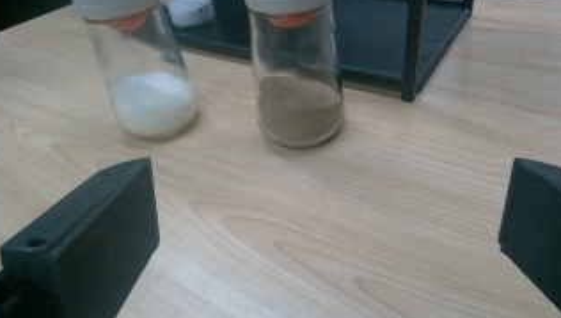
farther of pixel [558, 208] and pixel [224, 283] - Pixel [224, 283].
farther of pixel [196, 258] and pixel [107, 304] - Pixel [196, 258].
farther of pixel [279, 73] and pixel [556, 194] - Pixel [279, 73].
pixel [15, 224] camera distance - 0.27 meters.
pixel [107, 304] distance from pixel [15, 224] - 0.25 meters.
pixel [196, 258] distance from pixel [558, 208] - 0.20 meters.
